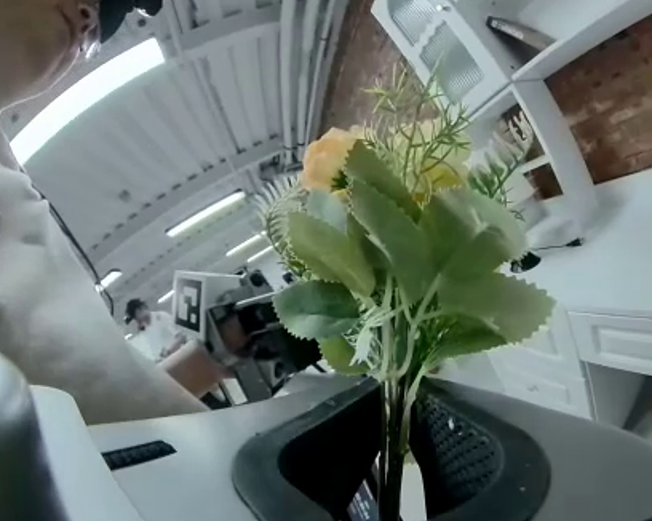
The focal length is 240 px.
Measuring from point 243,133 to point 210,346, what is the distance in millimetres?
3110

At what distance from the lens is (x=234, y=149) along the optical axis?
2.980 m

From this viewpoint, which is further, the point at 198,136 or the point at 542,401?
the point at 198,136

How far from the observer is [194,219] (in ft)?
10.744

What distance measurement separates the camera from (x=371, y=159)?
9.4cm

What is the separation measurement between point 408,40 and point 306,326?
3.495 feet

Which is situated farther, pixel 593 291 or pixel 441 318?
pixel 593 291

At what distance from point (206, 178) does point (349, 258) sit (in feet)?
11.576

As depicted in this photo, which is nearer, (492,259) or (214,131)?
(492,259)

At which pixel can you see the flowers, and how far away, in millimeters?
(400,238), 87 millimeters

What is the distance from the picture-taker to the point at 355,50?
1428mm

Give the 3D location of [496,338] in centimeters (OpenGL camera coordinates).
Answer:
(6.7, -3.2, -7.9)

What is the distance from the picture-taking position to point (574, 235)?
0.476m

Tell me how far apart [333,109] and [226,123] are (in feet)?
3.850

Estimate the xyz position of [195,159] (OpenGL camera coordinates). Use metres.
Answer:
(-1.596, 1.176, -2.766)

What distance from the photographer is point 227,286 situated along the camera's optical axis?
10.88 inches

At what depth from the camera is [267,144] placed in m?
3.153

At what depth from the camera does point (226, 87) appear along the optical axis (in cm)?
197.4
